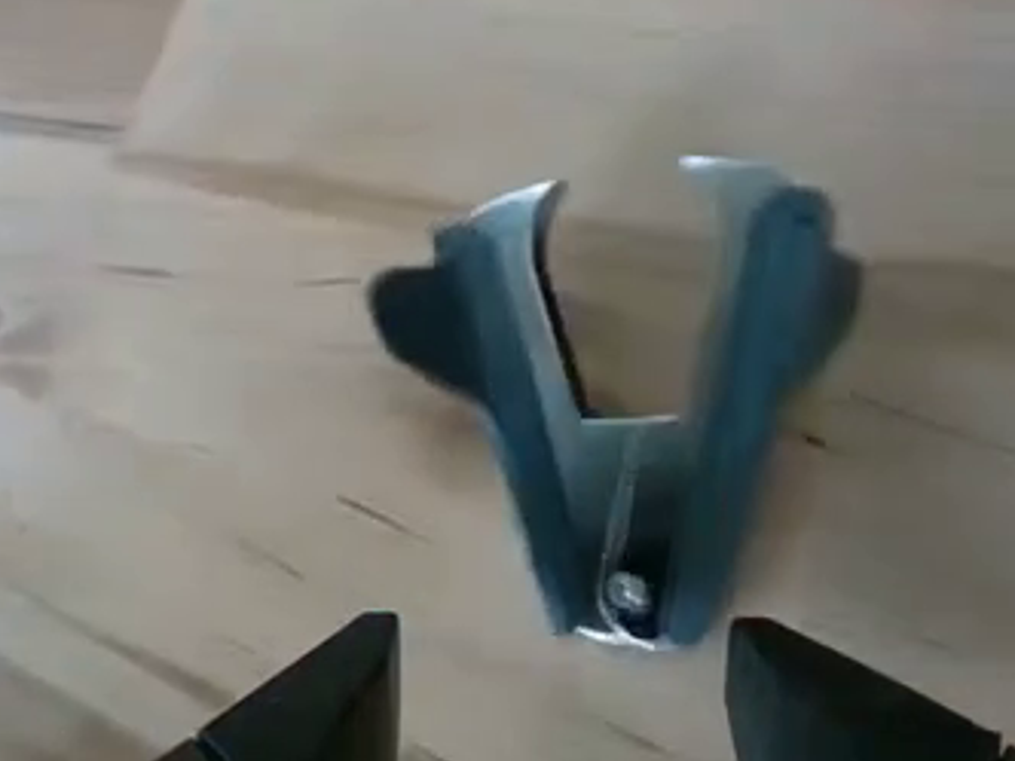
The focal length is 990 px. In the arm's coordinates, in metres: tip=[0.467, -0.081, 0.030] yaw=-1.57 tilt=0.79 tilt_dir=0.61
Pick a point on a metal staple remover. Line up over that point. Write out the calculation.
Metal staple remover: at (634, 484)
Going straight down, the gripper lands at: (646, 692)
Error right in the picture ≈ 0.006 m
Error up in the picture ≈ 0.023 m
Picture right, in the arm's axes = (cos(yaw), sin(yaw)) = (cos(-1.57), sin(-1.57)) = (0.001, -1.000)
Picture up, in the arm's axes = (-sin(yaw), cos(yaw)) = (1.000, 0.001)
Move = error right × picture right + error up × picture up = 0.006 × (0.001, -1.000) + 0.023 × (1.000, 0.001) = (0.023, -0.006) m
Goal = tip + move = (0.467, -0.081) + (0.023, -0.006) = (0.490, -0.087) m
Length of the move = √(0.023² + (-0.006)²) = 0.024 m
Already lined up (within 0.02 m)? 0.024 ≥ 0.02, so no
